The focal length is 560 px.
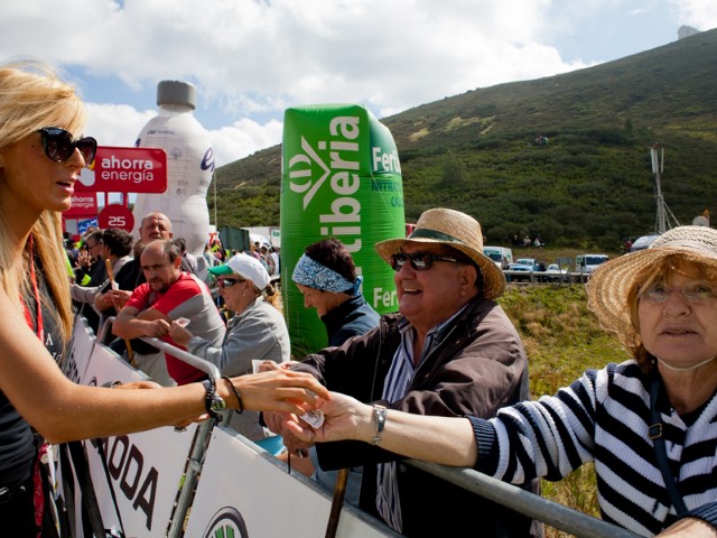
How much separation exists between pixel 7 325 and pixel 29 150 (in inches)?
24.9

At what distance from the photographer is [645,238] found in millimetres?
24404

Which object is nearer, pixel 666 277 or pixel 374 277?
pixel 666 277

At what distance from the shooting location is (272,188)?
55.9 metres

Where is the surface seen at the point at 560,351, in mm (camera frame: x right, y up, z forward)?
(4078, -1659, 11185)

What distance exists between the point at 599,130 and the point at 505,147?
1059 cm

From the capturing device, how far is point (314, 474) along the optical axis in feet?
8.29

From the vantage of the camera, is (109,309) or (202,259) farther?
(202,259)

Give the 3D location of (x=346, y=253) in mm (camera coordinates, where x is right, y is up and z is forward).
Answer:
(-74, 97, 3563)

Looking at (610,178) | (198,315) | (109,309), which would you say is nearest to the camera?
(198,315)

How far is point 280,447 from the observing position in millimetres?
3291

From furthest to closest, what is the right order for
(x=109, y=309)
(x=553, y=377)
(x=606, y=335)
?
(x=606, y=335), (x=553, y=377), (x=109, y=309)

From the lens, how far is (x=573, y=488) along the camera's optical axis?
3.61 meters

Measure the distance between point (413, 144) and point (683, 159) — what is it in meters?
34.5

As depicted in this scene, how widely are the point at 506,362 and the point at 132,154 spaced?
8.41 m

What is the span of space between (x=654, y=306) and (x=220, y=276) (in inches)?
112

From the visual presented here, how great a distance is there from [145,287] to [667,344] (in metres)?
3.95

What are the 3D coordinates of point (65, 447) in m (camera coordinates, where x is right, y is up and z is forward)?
(-1.28, -0.78, 2.47)

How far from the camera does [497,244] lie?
132 feet

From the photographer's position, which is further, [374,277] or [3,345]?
[374,277]

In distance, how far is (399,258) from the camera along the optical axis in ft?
8.52

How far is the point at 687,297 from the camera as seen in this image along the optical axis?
157cm

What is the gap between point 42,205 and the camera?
1.85 meters
